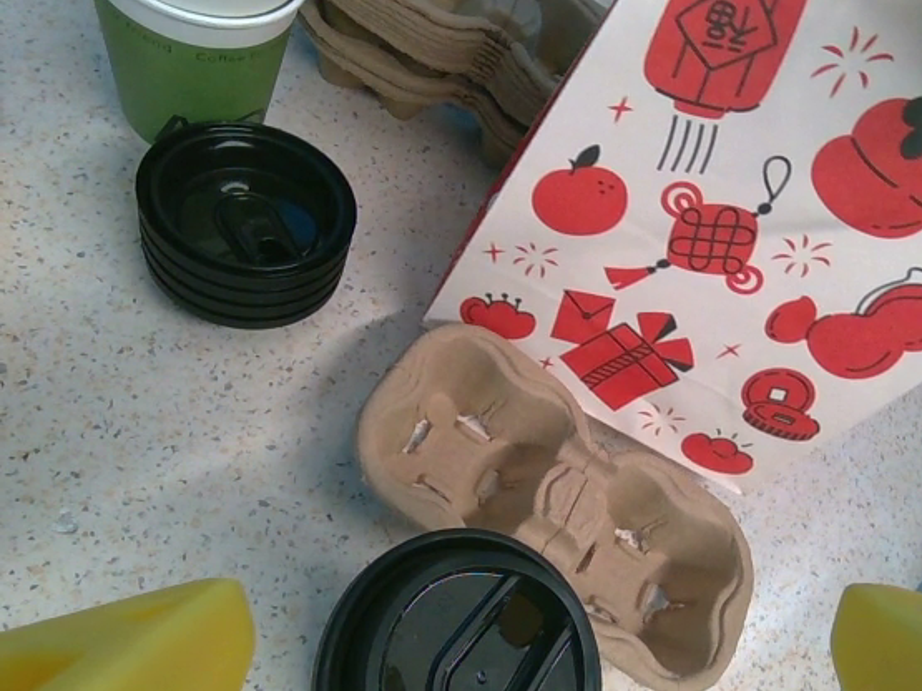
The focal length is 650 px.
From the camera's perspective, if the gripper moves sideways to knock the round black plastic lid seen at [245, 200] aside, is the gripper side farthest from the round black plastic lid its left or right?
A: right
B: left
A: right
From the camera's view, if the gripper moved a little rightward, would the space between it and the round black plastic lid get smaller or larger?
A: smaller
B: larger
B: larger
